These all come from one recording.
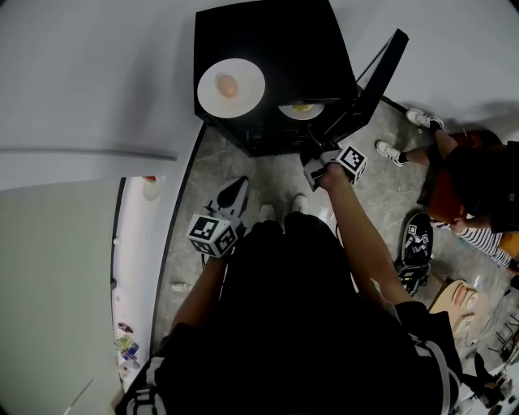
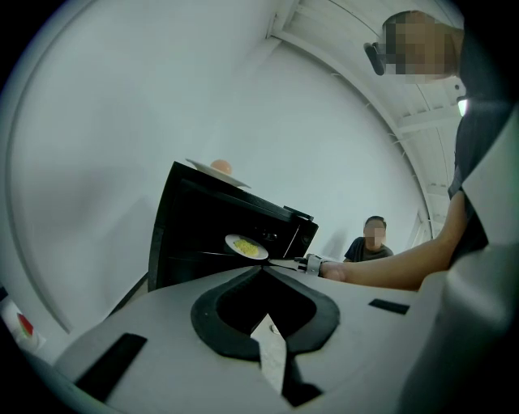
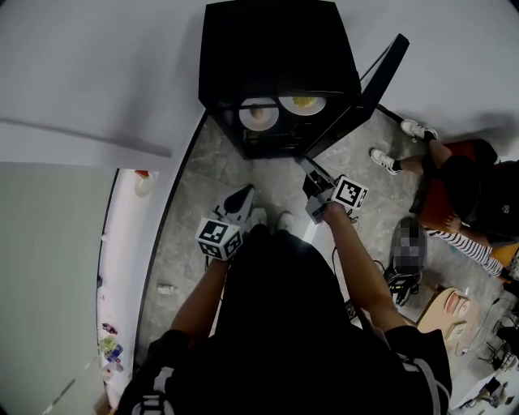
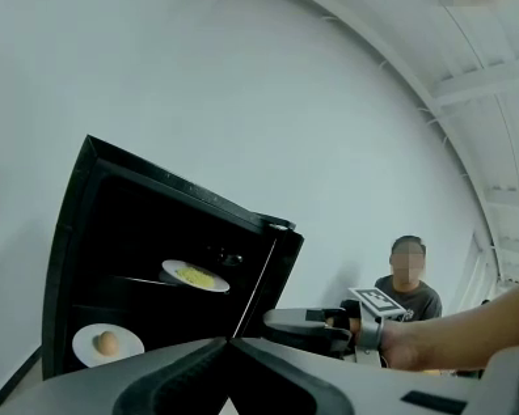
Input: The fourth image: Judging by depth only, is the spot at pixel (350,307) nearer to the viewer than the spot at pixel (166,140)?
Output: yep
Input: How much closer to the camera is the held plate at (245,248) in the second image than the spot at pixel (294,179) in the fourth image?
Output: 0.745 metres
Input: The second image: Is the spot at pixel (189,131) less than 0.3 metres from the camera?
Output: nope
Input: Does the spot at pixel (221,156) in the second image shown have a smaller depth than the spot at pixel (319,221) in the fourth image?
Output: yep
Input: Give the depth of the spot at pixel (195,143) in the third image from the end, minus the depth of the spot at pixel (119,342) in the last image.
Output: 0.471 metres
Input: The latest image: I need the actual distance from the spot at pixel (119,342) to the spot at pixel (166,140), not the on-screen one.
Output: 0.853 metres
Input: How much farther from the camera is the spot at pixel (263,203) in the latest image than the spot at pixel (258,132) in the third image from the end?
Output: 0.190 metres
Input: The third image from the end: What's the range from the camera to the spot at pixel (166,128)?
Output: 0.538 metres
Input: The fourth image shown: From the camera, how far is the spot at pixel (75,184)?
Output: 0.166 metres
